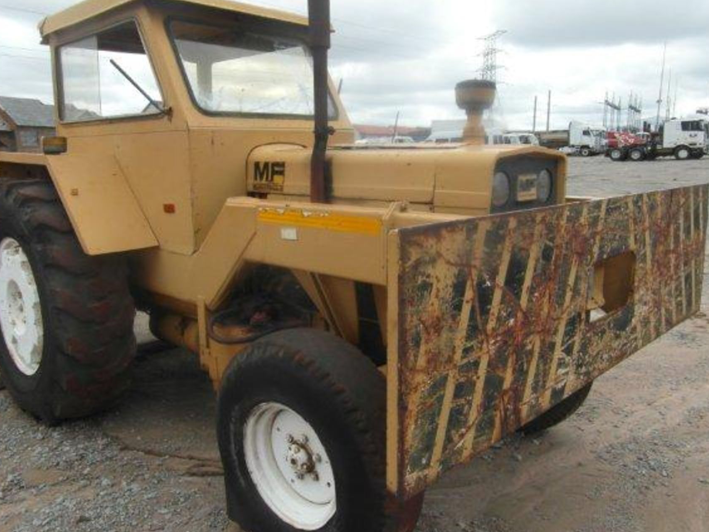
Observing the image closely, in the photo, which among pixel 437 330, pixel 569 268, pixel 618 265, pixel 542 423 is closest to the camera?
pixel 437 330

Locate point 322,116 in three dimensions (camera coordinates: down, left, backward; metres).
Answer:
(-0.64, 0.14, -2.82)

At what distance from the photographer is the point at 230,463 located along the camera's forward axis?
268 centimetres

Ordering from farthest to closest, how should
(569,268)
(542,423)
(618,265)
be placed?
1. (542,423)
2. (618,265)
3. (569,268)

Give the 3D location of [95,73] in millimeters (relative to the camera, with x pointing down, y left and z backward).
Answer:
(-1111, 1490, -3760)

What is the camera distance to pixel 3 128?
1465 inches

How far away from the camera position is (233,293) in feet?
10.4

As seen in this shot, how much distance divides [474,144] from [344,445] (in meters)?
1.65

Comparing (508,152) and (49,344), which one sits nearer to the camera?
(508,152)

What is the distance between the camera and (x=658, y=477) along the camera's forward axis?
10.6 feet

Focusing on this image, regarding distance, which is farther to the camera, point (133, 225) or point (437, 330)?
point (133, 225)

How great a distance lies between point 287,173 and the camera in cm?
319

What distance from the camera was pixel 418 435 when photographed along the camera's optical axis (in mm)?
2030

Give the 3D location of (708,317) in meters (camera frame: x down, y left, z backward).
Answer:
(0.45, -3.10, -5.83)

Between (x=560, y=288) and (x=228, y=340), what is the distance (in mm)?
1452

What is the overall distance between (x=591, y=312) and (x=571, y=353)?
1.31 ft

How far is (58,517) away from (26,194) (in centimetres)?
168

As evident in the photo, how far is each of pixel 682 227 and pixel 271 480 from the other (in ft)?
7.43

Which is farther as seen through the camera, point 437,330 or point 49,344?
point 49,344

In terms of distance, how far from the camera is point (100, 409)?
380 centimetres

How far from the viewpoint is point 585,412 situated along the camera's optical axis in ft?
13.0

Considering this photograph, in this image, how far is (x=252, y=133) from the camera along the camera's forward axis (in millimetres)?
3399

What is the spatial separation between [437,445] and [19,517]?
6.58 feet
